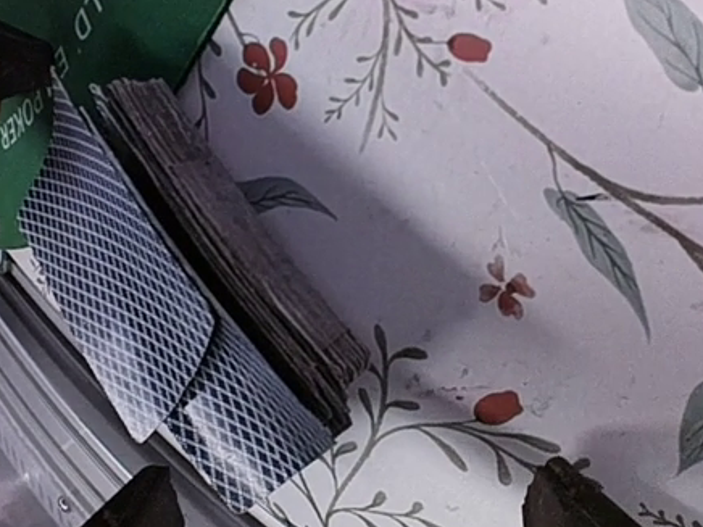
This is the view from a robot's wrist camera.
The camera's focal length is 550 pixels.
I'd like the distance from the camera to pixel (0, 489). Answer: ~353 mm
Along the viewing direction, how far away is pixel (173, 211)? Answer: ~101 mm
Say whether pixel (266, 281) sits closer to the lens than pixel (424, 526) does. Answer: Yes
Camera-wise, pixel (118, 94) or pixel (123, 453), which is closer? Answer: Pixel (118, 94)
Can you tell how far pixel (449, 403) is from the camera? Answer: ~113 mm
